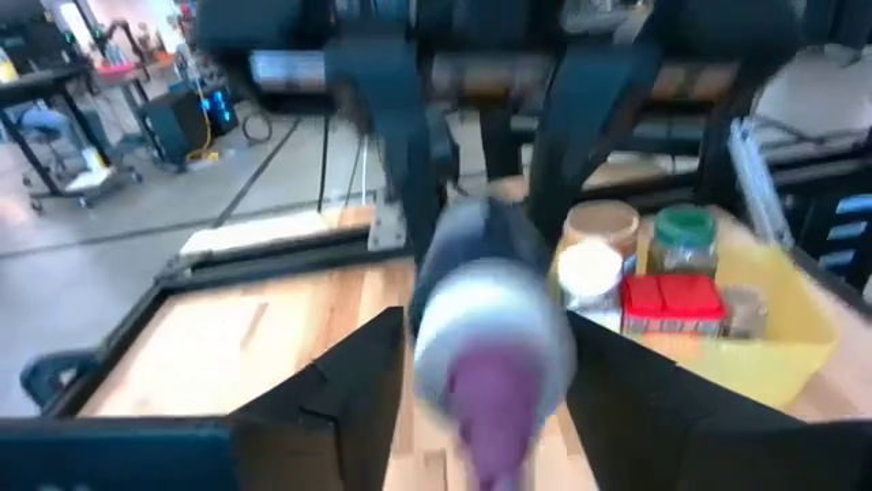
> Tell the distance of the fingers tips to the yellow basket seen at (x=765, y=367). Measure in cm. Don't use digits.
Twenty-nine centimetres
